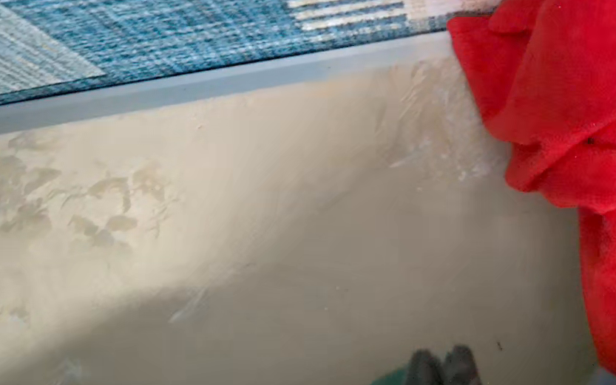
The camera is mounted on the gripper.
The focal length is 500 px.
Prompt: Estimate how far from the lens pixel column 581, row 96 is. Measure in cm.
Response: approximately 17.3 cm

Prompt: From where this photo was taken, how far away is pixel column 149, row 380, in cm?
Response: approximately 32.5 cm

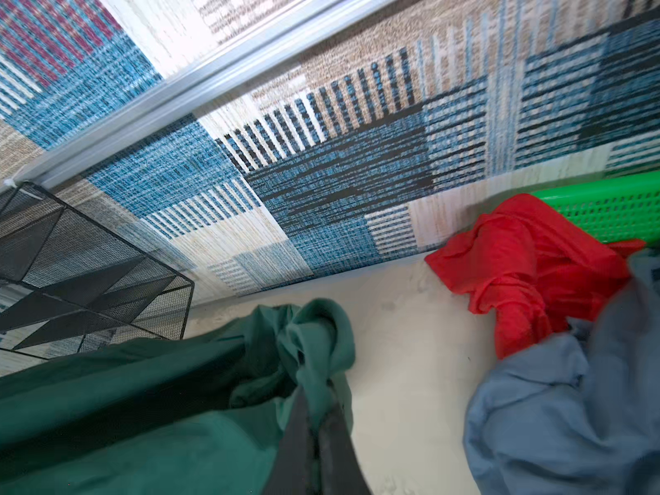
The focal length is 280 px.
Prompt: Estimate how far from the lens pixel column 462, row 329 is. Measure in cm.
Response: approximately 41.5 cm

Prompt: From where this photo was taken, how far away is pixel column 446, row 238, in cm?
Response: approximately 50.7 cm

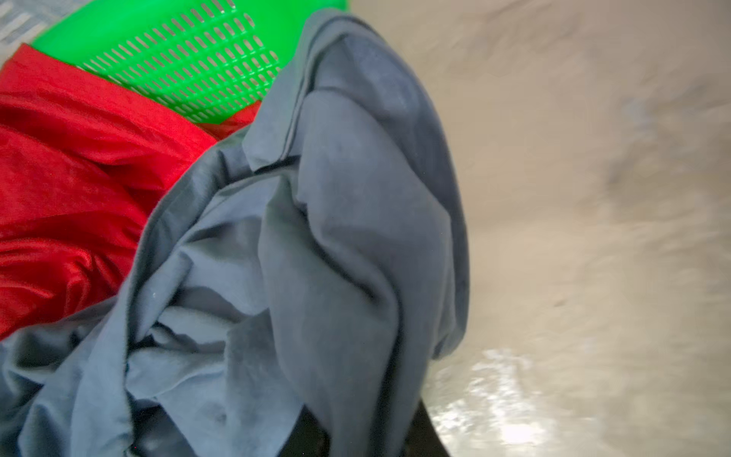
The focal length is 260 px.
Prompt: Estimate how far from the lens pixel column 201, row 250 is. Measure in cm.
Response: approximately 13.6 cm

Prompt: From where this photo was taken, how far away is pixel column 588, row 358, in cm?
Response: approximately 16.2 cm

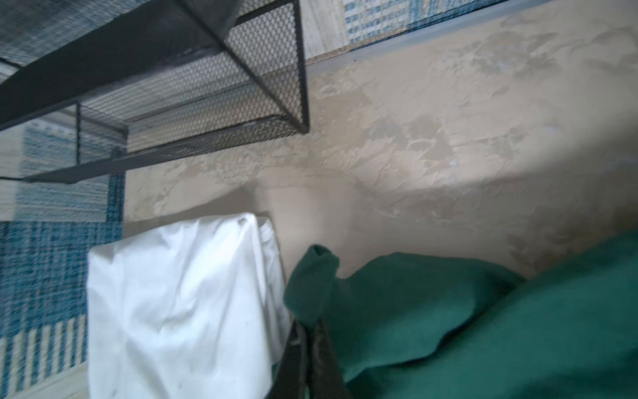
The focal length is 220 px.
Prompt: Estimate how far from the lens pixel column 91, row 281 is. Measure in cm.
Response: approximately 30.7 cm

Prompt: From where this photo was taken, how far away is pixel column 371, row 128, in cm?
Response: approximately 24.4 cm

